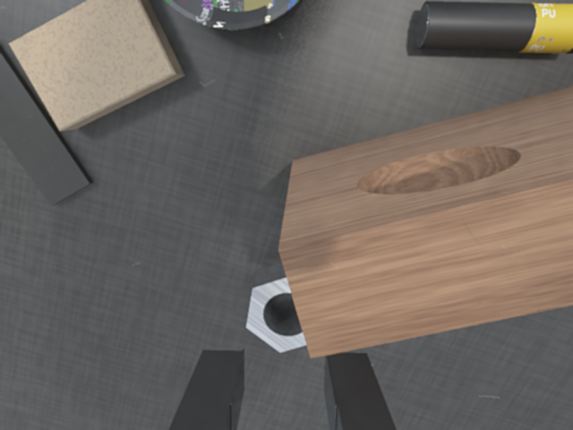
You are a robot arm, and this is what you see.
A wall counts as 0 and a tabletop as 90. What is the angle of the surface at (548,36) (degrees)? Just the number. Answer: 64
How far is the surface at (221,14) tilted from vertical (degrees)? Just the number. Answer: 38
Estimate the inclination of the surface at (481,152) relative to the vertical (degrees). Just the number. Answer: 33
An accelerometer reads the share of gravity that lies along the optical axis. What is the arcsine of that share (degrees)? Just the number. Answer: 73
